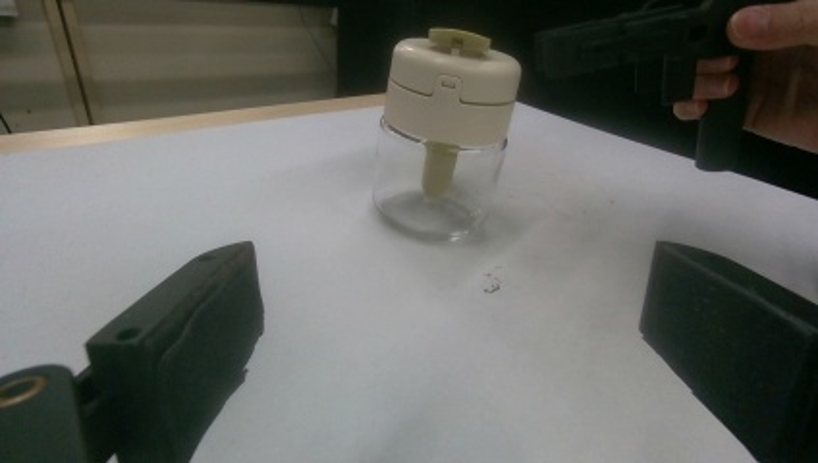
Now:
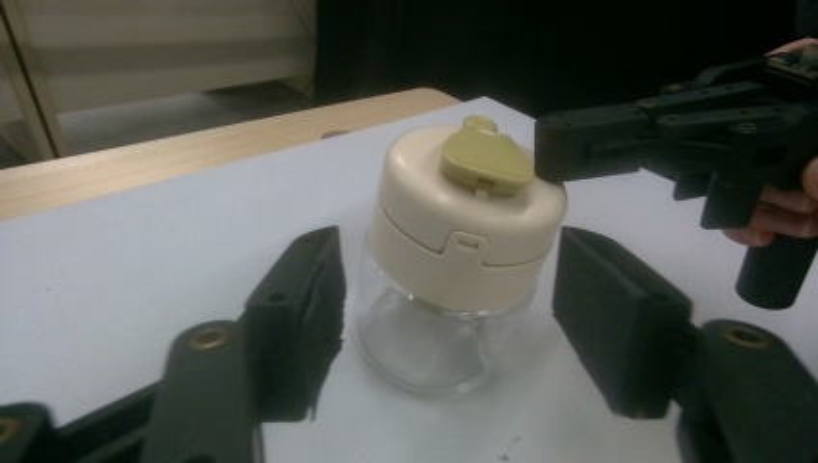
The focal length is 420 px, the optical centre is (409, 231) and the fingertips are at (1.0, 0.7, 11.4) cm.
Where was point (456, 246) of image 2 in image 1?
[440, 88]
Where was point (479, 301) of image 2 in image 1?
[461, 135]
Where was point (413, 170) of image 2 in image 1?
[414, 49]
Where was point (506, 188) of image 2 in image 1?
[471, 45]
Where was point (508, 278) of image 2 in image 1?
[480, 117]
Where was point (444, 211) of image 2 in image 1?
[432, 64]
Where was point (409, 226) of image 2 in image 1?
[410, 82]
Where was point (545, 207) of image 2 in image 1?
[503, 64]
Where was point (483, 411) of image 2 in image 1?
[473, 253]
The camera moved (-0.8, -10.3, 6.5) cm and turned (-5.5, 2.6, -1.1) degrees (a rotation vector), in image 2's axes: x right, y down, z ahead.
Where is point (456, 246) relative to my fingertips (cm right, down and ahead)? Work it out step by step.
Same point in image 1: (440, 88)
Lens distortion: small
Corrected for the turn = (440, 88) rotated by (5.5, -2.6, 1.1) degrees = (425, 42)
Parallax in y = 42 - 246 = -204 px
Pixels from centre = 42 - 231 = -189 px
Depth = (focal length * move down - pixels from centre * move ahead) / parallax = (420 * (-10.3) - (-189) * 6.5) / (-204) = (-4326 - (-1228.5)) / (-204) = -3097.5 / (-204) = 15.2 cm
Right of the camera = (x - centre x) * depth / focal length = (456 - 409) * 15.2 / 420 = 1.7 cm
Down from the camera = (y - centre y) * depth / focal length = (246 - 231) * 15.2 / 420 = 0.5 cm
From the fingertips = (right, down, depth) - fingertips = (1.7, 0.5, 15.2) - (1.0, 0.7, 11.4) = (0.7, -0.2, 3.8) cm
Between the fingers? no
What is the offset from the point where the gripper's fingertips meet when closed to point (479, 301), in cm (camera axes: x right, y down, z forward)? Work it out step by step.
Same point in image 1: (461, 135)
Lens distortion: small
Corrected for the turn = (461, 135) rotated by (5.5, -2.6, 1.1) degrees = (445, 93)
Parallax in y = 93 - 301 = -208 px
Pixels from centre = 93 - 231 = -138 px
Depth = (focal length * move down - pixels from centre * move ahead) / parallax = (420 * (-10.3) - (-138) * 6.5) / (-208) = (-4326 - (-897)) / (-208) = -3429 / (-208) = 16.5 cm
Right of the camera = (x - centre x) * depth / focal length = (479 - 409) * 16.5 / 420 = 2.8 cm
Down from the camera = (y - centre y) * depth / focal length = (301 - 231) * 16.5 / 420 = 2.8 cm
From the fingertips = (right, down, depth) - fingertips = (2.8, 2.8, 16.5) - (1.0, 0.7, 11.4) = (1.8, 2.1, 5.1) cm
Between the fingers? no
